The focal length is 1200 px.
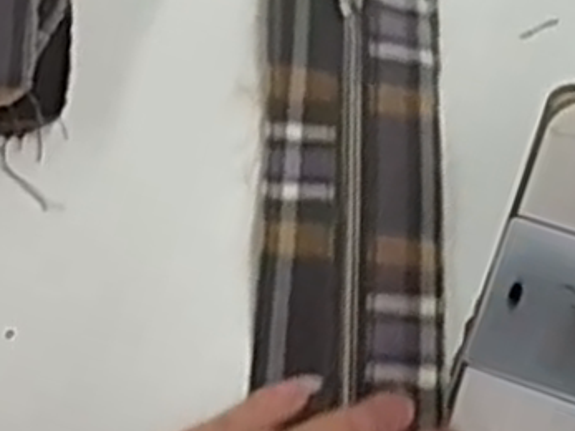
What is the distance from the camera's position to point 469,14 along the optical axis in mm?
492

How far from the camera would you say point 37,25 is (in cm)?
46.3

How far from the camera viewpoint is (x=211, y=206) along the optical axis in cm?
44.6

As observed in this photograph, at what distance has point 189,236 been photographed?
0.440m

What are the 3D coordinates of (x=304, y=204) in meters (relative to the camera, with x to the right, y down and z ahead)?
(0.006, -0.004, 0.444)

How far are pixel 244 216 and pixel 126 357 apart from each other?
0.069 m

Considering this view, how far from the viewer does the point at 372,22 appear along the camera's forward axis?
486 millimetres

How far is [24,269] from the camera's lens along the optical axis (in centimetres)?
43.3

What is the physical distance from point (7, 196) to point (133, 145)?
0.051 meters

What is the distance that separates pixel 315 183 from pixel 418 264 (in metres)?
0.050

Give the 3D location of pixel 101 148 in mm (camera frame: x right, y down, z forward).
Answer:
(-71, -25, 455)

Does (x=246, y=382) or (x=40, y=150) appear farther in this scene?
(x=40, y=150)

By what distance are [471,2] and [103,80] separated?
153 mm

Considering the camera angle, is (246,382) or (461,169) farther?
(461,169)

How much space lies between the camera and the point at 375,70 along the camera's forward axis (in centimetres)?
47.5

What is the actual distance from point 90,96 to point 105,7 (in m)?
0.041

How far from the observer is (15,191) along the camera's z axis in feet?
1.470

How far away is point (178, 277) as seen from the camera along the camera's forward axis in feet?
1.419

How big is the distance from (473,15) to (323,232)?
0.119 m

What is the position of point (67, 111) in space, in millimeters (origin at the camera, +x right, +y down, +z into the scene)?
(-84, -39, 457)
